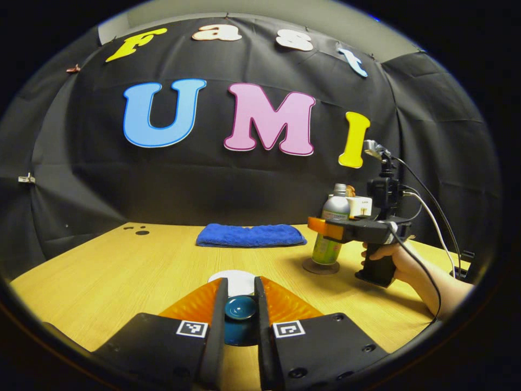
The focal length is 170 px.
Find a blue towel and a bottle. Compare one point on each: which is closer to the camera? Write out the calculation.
Blue towel: pixel (218, 235), depth ≈ 54.2 cm
Bottle: pixel (337, 208), depth ≈ 28.9 cm
Compare the depths: 28.9 < 54.2
Closer to the camera: bottle
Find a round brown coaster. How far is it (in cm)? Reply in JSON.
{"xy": [310, 265], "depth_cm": 36.1}
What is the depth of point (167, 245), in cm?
47.3
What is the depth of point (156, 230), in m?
0.62
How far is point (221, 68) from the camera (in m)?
0.51
